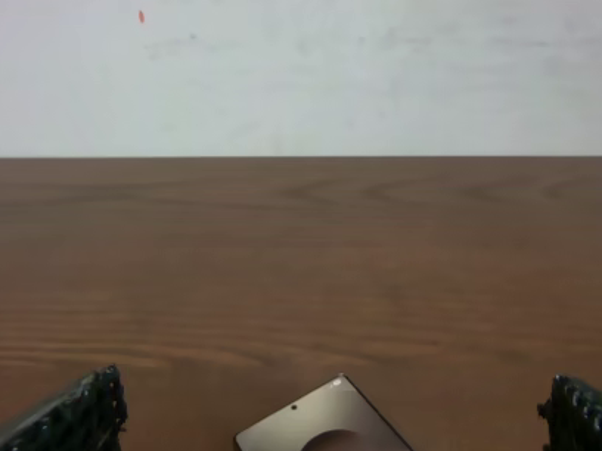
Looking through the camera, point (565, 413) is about eight centimetres away.
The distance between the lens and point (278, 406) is twenty-nine centimetres.
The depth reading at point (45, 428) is eight centimetres.
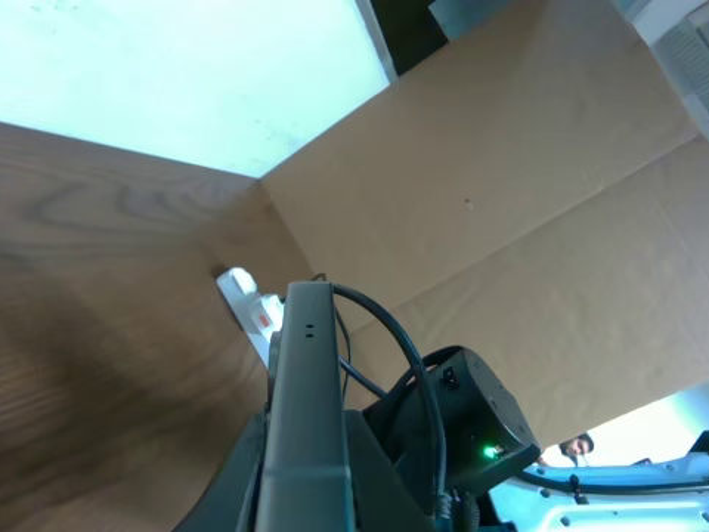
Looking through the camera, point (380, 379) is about one hundred six centimetres away.
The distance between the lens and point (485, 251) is ninety-nine centimetres.
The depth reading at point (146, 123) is sixty-one centimetres.
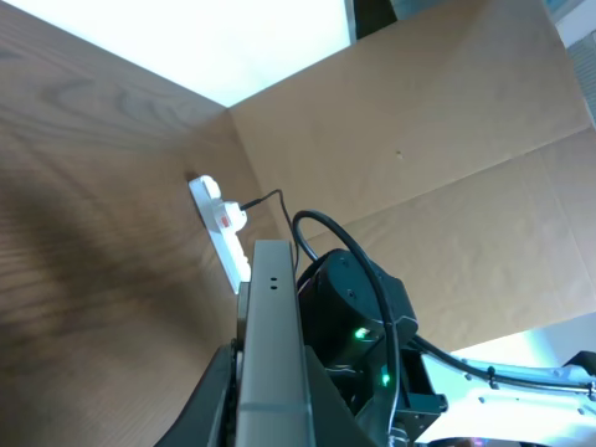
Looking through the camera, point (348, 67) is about one hundred one centimetres away.
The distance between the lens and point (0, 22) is thirty-nine centimetres.
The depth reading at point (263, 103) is one hundred seven centimetres.
